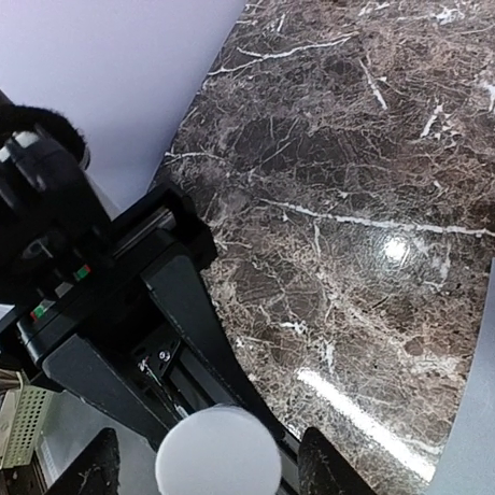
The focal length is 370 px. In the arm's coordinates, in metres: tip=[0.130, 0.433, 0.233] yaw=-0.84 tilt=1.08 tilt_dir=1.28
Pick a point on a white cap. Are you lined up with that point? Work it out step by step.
White cap: pixel (218, 463)
Where the gripper would land if it went straight down: (412, 407)
Offset right in the image ≈ 0.028 m, after correcting for the viewing angle (in raw pixels, the point is left of the landing spot)
Offset up in the image ≈ 0.001 m
Image right, in the arm's axes = (cos(yaw), sin(yaw)) = (cos(-0.84), sin(-0.84)) = (0.667, -0.745)
Image up, in the arm's axes = (-sin(yaw), cos(yaw)) = (0.745, 0.667)
Move = offset right × image right + offset up × image up = 0.028 × (0.667, -0.745) + 0.001 × (0.745, 0.667) = (0.019, -0.020) m
Goal = tip + move = (0.130, 0.433) + (0.019, -0.020) = (0.149, 0.413) m
Length of the move = √(0.019² + (-0.020)²) = 0.028 m
Lined up (within 0.02 m)? 0.028 ≥ 0.02, so no
